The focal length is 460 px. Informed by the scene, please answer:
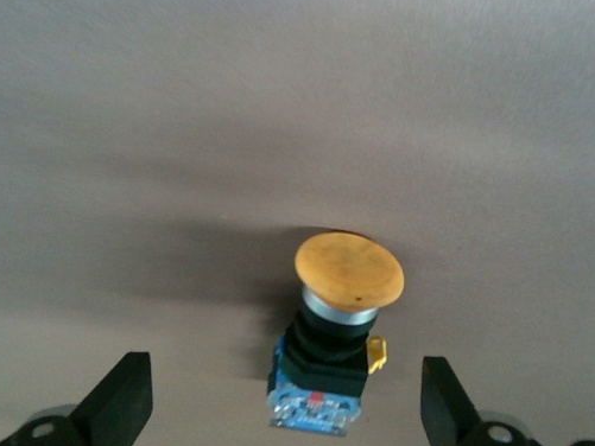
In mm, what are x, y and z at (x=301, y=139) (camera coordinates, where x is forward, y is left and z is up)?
(161, -1, 29)

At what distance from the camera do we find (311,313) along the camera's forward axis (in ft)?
0.53

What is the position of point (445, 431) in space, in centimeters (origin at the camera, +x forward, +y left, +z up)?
(12.3, -4.0, -5.6)

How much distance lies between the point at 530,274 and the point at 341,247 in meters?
0.08

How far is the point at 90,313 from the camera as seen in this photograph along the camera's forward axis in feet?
0.66

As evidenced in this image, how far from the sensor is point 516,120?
0.503ft

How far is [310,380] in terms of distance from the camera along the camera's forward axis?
0.17 m

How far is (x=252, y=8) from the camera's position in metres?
0.14

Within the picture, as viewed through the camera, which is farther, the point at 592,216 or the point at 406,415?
the point at 406,415

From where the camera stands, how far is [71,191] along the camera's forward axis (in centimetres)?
17.5

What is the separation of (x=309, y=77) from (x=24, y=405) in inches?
8.17

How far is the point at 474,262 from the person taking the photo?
0.590 feet

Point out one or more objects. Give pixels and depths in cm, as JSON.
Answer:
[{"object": "button", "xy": [330, 332], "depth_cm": 16.1}]

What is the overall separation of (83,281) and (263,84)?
11.2 cm

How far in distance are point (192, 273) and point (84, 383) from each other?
85mm

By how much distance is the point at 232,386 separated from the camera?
0.22 m

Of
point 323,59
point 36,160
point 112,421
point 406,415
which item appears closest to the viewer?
point 112,421

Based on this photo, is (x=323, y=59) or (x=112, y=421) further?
(x=323, y=59)
